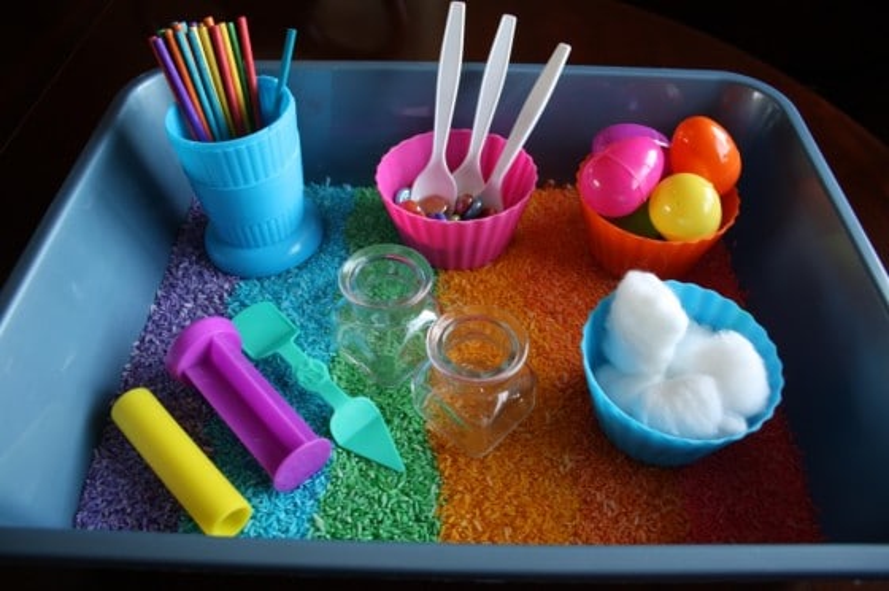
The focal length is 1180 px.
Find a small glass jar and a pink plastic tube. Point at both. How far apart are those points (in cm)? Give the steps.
Small glass jar: at (475, 378), depth ≈ 51.4 cm
Pink plastic tube: at (246, 401), depth ≈ 53.5 cm
Difference in the image plane ≈ 10.4 cm
Depth difference = 53.5 − 51.4 = 2.1 cm
Distance = √(difference in the image plane² + depth difference²) = √(10.4² + 2.1²) = 10.6 cm
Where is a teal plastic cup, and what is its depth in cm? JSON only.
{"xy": [251, 189], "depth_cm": 57.0}
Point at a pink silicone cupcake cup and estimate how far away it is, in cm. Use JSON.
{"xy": [454, 232], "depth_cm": 57.9}
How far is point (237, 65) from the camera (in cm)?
56.5
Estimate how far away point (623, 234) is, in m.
0.577
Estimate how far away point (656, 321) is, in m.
0.501
